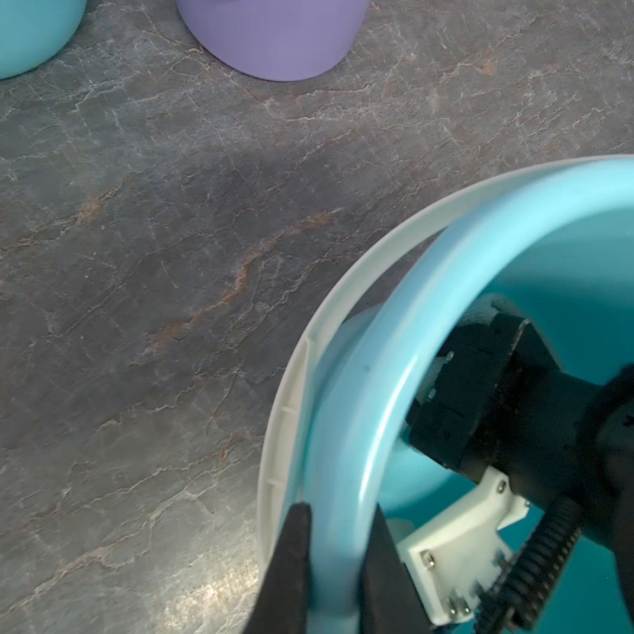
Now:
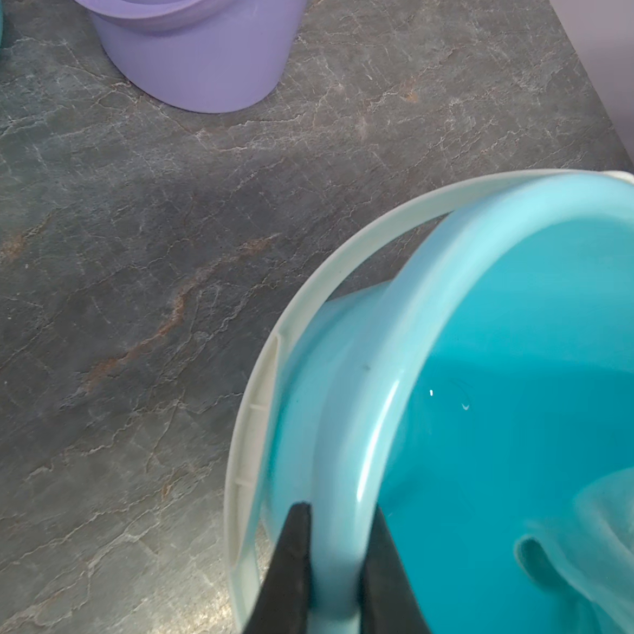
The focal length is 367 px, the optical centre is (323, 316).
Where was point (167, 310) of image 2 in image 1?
[230, 278]
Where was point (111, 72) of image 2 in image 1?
[185, 38]
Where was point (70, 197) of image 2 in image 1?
[143, 162]
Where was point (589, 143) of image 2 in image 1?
out of view
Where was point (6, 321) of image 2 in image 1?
[83, 279]
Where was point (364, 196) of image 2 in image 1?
[432, 173]
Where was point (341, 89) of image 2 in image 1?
[412, 58]
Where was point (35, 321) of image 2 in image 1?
[109, 280]
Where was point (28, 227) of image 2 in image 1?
[105, 190]
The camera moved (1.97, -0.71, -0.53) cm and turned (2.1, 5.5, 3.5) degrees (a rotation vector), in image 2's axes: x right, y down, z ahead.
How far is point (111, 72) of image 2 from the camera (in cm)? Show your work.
Match in image 1: (185, 38)
Lens distortion: small, but non-square pixels can throw off triangulation
Estimated depth: about 29.9 cm
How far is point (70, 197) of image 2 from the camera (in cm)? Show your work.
Match in image 1: (143, 162)
Lens distortion: small, but non-square pixels can throw off triangulation
Estimated depth: about 26.8 cm
